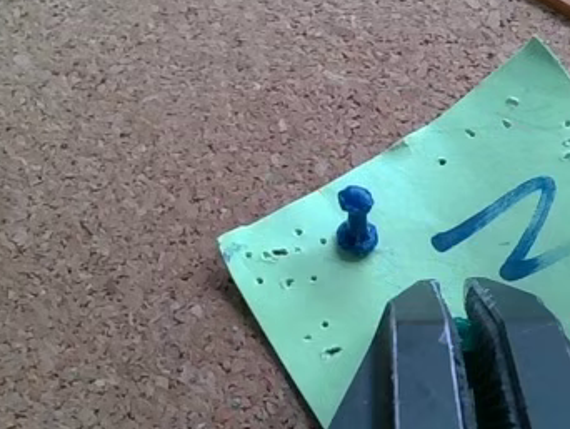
Query: Depth reading at the green note seen at (505, 204)? Give it in centimetres. Digits only.
Result: 11.6
Query: Depth reading at point (400, 189)? Give it in centimetres. Digits only.
Result: 12.1
Query: Depth reading at point (419, 368)? Give it in centimetres. Digits only.
Result: 7.0
Query: Depth reading at point (147, 282)? Give it in centimetres. Digits only.
Result: 11.5
Query: Depth reading at point (189, 423)? Give it in centimetres. Digits only.
Result: 10.0
Query: Depth reading at point (360, 384)? Give it in centimetres. Digits only.
Result: 7.2
